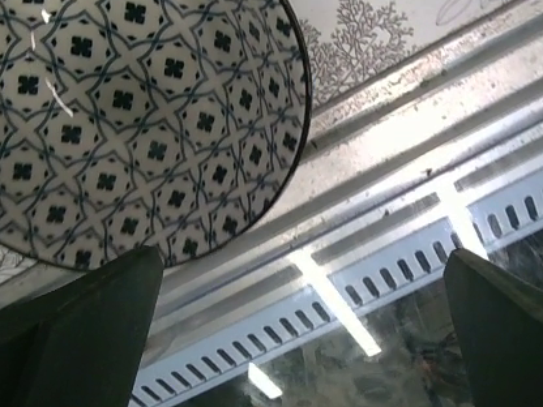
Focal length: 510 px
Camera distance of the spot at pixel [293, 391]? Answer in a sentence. It's 33.4 cm away.
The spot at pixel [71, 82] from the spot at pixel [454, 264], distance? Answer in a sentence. It's about 14.4 cm.
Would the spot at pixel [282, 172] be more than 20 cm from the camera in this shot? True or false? false
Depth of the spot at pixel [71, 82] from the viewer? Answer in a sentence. It's about 18.6 cm away.
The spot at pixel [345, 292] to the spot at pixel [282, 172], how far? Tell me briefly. 15.2 cm
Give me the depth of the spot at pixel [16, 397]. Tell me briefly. About 8.1 cm.
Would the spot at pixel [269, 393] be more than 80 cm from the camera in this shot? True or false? false
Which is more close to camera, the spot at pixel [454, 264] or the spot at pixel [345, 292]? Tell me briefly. The spot at pixel [454, 264].
